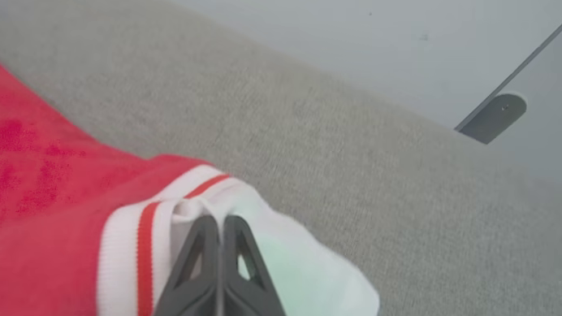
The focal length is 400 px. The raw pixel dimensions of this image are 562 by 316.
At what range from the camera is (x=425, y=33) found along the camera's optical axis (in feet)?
1.541

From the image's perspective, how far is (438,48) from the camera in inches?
18.93

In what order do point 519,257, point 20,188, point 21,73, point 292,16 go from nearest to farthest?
point 20,188 < point 21,73 < point 519,257 < point 292,16

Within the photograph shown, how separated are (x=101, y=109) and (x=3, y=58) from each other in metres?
0.079

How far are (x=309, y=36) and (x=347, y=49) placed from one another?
0.158 ft

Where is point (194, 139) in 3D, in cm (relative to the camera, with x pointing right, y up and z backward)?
(-5.6, 1.2, -25.4)

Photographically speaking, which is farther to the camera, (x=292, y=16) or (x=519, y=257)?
(x=292, y=16)

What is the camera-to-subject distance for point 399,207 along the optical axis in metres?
0.280

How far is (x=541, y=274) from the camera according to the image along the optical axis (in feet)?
0.956

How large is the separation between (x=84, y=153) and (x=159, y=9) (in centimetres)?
17.9

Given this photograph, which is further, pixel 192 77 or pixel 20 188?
pixel 192 77

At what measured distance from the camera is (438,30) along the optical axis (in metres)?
0.463

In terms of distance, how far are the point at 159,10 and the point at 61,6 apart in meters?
0.077

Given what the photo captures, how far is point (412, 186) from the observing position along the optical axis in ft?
0.969

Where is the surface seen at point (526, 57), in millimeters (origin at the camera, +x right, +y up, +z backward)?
(258, 107, -466)

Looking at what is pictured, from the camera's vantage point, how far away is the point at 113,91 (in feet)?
0.837

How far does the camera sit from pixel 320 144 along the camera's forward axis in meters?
0.288
